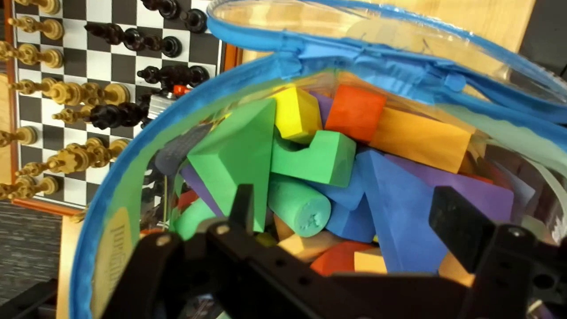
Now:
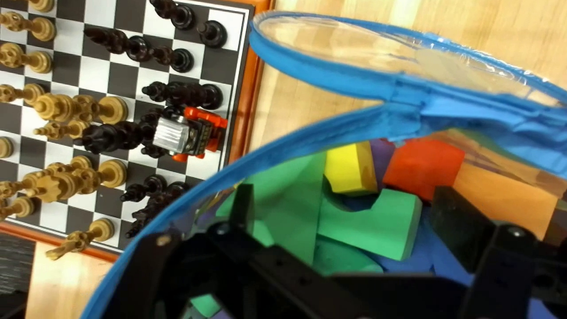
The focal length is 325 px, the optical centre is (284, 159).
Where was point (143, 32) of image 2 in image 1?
[137, 24]
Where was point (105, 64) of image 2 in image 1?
[107, 56]
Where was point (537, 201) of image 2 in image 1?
[456, 137]
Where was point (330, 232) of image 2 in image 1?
[282, 169]
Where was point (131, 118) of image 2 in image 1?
[133, 101]
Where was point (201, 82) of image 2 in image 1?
[189, 65]
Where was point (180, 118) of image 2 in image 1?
[170, 94]
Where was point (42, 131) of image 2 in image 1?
[59, 116]
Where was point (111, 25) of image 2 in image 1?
[110, 21]
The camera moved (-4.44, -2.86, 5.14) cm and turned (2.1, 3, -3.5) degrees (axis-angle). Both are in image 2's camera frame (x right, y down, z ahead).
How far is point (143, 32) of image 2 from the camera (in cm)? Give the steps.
In image 1: (137, 24)
Lens distortion: small
Corrected for the turn = (137, 24) rotated by (-2.1, -3, 3.5) degrees = (127, 25)
Parallax in x = 127 - 143 = -16 px
Pixels from centre = 127 - 284 = -157 px
Depth = (focal length * move right - pixels from centre * move ahead) / parallax = (325 * (-4.44) - (-157) * 5.14) / (-16) = (-1443 - (-806.98)) / (-16) = -636.02 / (-16) = 39.8 cm
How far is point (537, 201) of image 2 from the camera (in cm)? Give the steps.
In image 1: (456, 137)
Lens distortion: small
Corrected for the turn = (456, 137) rotated by (-2.1, -3, 3.5) degrees = (435, 159)
Parallax in x = 435 - 537 = -102 px
Pixels from centre = 435 - 284 = 151 px
Depth = (focal length * move right - pixels from centre * move ahead) / parallax = (325 * (-4.44) - 151 * 5.14) / (-102) = (-1443 - 776.14) / (-102) = -2219.14 / (-102) = 21.8 cm
